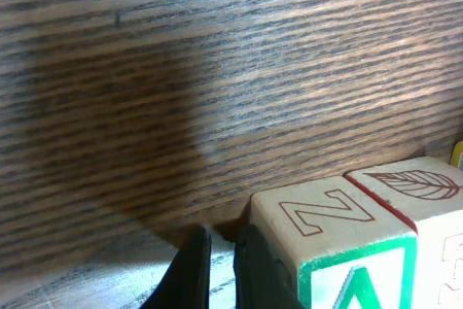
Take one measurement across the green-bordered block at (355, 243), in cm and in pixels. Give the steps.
Actual span ≈ 3.2 cm
Edge pixels: (270, 243), (416, 243)
Span in pixels = 416 - 270 = 146 px
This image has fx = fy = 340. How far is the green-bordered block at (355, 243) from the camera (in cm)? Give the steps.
Distance = focal length · actual span / span in pixels = 340 · 3.2 / 146 = 7.5 cm
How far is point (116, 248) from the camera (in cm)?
9.1
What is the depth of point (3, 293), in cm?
8.7
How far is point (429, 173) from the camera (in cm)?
9.4
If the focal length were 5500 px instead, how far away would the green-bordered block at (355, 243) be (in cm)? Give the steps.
Distance = focal length · actual span / span in pixels = 5500 · 3.2 / 146 = 120.5 cm
